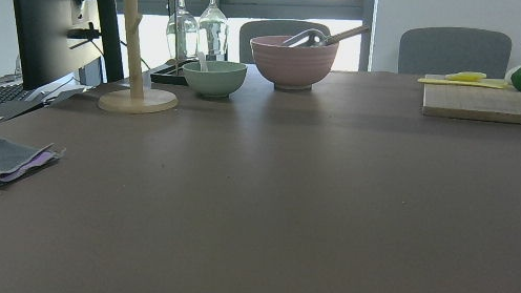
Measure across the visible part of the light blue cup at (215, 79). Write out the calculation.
Real size ≈ 11.3 cm
Opposite edges: (186, 79), (243, 79)
Size in pixels = 243 − 186 = 57 px
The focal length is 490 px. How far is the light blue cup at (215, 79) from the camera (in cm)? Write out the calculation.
Distance from the camera = focal length × real size ÷ size in pixels = 490 × 11.3 ÷ 57 = 97.1 cm
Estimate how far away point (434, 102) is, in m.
0.90
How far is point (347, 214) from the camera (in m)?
0.51
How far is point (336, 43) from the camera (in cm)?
103.3
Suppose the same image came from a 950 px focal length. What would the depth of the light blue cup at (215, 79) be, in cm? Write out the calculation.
Distance from the camera = focal length × real size ÷ size in pixels = 950 × 11.3 ÷ 57 = 188.3 cm
